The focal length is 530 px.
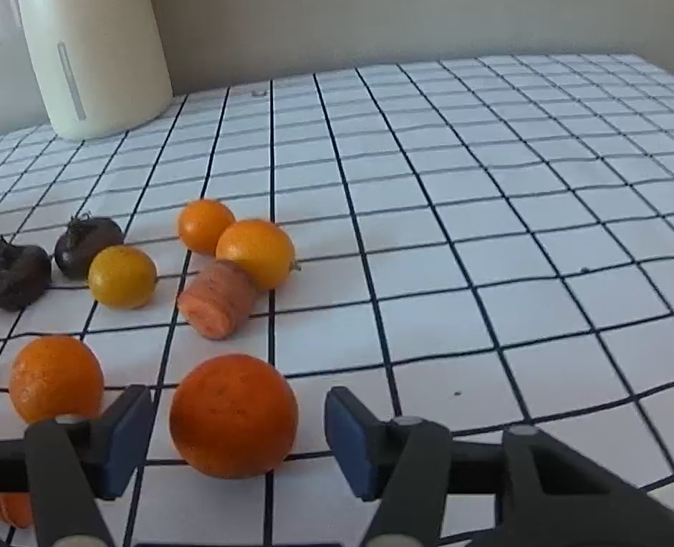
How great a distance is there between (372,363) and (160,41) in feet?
1.37

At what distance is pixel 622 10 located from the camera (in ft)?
1.79

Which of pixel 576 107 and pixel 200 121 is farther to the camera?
pixel 200 121

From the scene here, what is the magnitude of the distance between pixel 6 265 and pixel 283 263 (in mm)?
155

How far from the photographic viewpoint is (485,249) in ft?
0.88

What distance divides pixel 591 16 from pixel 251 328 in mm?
585

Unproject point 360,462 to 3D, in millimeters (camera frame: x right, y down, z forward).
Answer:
(5, 36, 98)

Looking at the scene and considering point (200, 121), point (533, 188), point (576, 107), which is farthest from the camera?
point (200, 121)

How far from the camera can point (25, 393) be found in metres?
0.17

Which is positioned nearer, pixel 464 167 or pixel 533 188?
pixel 533 188

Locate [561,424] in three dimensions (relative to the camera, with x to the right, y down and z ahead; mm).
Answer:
(83, 53, 177)

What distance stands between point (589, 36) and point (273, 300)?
1.844 feet

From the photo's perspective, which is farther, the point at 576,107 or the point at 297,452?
the point at 576,107

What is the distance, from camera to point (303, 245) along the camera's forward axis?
0.28m

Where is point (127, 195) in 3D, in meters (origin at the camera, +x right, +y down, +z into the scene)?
(-0.148, -0.056, 0.356)

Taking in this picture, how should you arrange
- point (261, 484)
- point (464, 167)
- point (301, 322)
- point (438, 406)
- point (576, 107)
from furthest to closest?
1. point (576, 107)
2. point (464, 167)
3. point (301, 322)
4. point (438, 406)
5. point (261, 484)

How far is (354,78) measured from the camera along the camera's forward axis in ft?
1.72

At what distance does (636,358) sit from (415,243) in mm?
128

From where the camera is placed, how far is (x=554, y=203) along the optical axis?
298 mm

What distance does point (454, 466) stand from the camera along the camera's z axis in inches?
3.47

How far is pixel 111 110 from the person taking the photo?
0.45 metres

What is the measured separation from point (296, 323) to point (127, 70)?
0.34 metres

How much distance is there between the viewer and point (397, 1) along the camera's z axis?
20.91 inches
